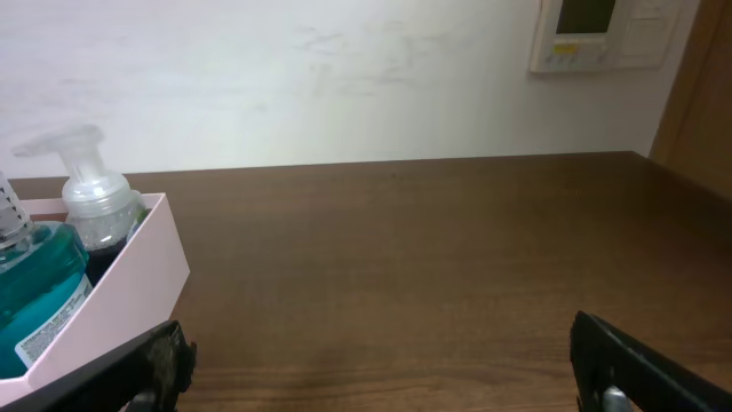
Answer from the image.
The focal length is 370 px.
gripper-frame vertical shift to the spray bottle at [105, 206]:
Down 4 cm
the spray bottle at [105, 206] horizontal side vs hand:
Left
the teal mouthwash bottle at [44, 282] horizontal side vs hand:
Left
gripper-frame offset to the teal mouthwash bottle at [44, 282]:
Left 17 cm / down 5 cm / forward 9 cm
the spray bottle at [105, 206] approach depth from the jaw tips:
17 cm
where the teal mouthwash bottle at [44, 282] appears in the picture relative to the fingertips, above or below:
Above
